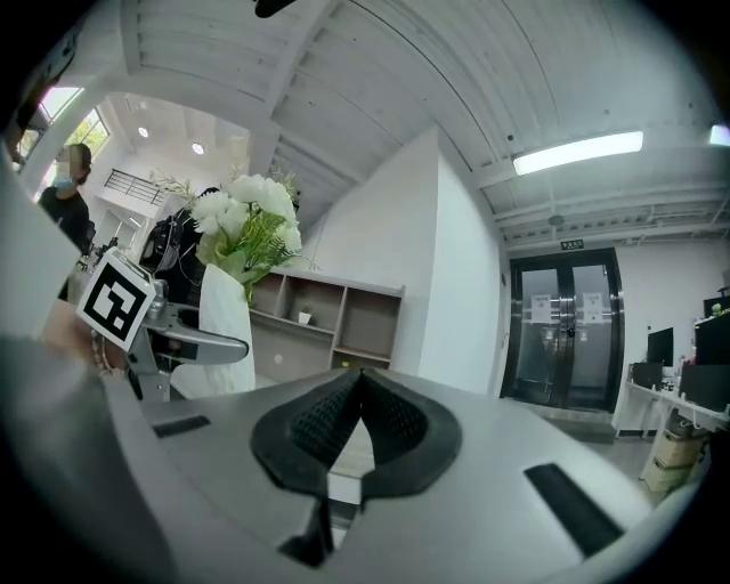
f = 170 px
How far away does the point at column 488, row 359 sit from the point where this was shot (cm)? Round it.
135cm.
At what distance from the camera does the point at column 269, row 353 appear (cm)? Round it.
83cm.
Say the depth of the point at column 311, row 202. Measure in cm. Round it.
268cm.
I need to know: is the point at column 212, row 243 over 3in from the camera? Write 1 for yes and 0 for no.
1
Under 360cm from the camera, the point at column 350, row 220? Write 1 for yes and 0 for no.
1
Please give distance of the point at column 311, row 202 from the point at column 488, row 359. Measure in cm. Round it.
324cm.
